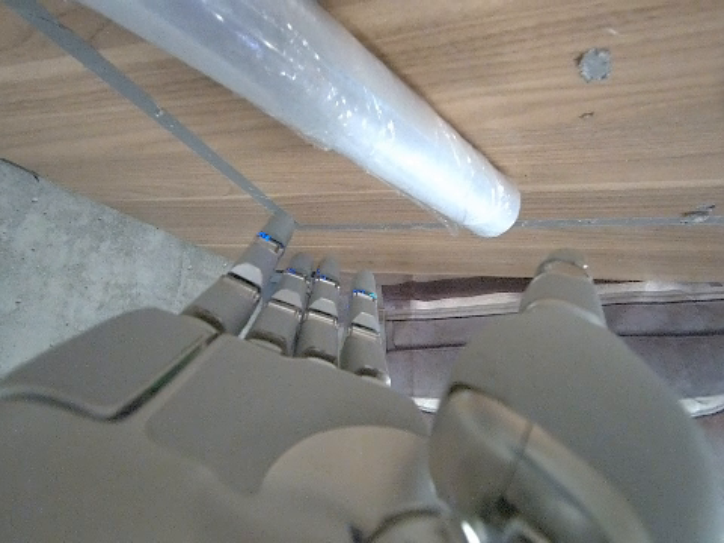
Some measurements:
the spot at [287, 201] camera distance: 37.1 centimetres
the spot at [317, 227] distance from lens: 44.4 centimetres
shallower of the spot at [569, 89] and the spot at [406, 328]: the spot at [569, 89]
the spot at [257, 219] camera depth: 43.8 centimetres
